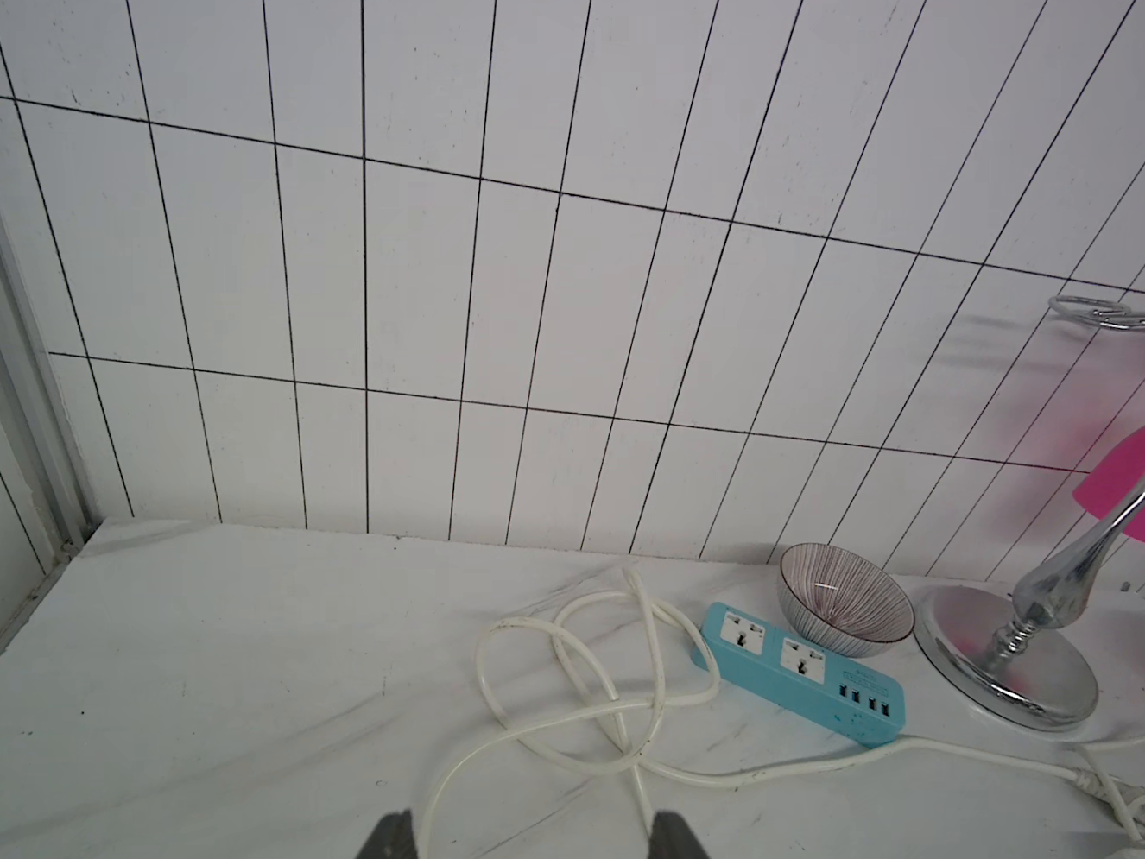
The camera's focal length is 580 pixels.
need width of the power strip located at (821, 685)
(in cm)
5.3
